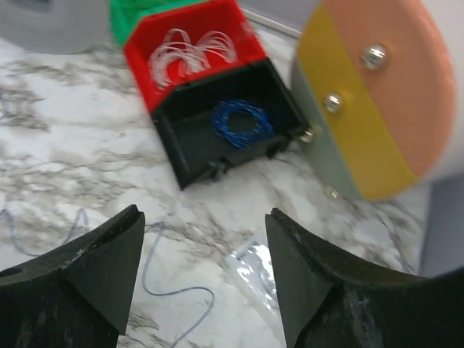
Q: Suppose the white spool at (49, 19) gets packed so it sits right over the blue coil. In the photo, does the white spool move left or right?
A: right
Q: Suppose two copies of the white spool slid sideways at the same speed in opposite directions. Which way, left or right, is the one that exits the photo last going?
A: right
Q: Using screen coordinates where y increases downward, is the dy needed to move a cursor from the blue coil to the white spool positive or negative?
A: negative
Q: Would telling the robot to swing its gripper leftward in the camera frame send it away from it or toward it, with respect to the blue coil?
A: away from it
